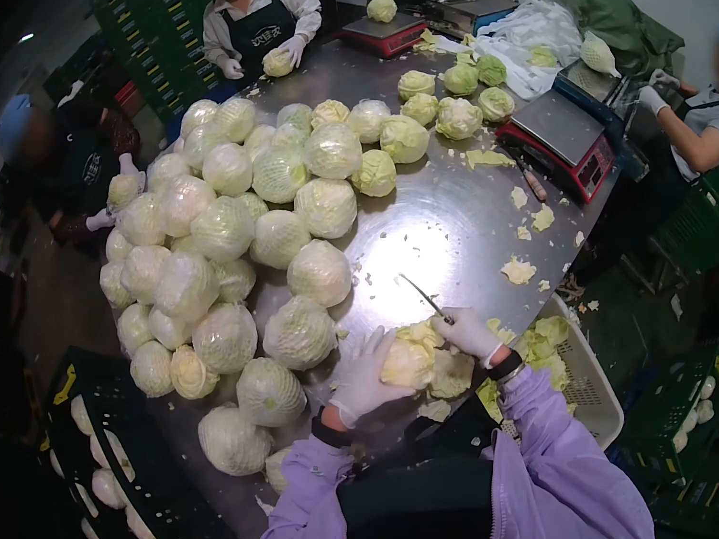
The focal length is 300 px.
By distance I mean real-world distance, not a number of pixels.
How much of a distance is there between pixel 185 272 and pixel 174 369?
0.233 meters

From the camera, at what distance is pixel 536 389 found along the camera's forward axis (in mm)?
337

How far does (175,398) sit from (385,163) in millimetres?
768

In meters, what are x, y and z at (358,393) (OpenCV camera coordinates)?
(-0.004, 0.182, 0.404)

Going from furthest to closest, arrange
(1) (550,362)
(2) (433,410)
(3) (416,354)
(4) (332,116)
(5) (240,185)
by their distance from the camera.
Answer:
(1) (550,362), (4) (332,116), (5) (240,185), (2) (433,410), (3) (416,354)

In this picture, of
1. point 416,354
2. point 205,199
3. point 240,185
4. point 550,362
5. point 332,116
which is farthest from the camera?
point 550,362

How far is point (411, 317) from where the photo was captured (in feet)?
1.934

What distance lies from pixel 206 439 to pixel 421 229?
636 millimetres

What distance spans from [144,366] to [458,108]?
98.4 cm

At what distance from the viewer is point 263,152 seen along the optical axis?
620 mm

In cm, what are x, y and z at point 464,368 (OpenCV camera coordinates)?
(19.4, 18.8, 50.6)

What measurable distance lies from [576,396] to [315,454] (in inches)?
38.81

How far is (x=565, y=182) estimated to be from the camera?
2.022 feet

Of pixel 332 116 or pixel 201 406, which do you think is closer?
pixel 201 406

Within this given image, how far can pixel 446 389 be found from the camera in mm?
503

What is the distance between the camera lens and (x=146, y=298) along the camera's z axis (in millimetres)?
517

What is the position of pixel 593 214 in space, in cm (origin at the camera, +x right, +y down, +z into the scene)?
(64.2, -15.1, 61.3)

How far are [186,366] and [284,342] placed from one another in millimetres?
243

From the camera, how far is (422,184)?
69.3cm

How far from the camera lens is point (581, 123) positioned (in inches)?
23.71

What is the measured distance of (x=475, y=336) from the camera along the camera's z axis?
1.368 ft

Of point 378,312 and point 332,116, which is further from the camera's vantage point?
point 332,116

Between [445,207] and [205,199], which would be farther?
[445,207]
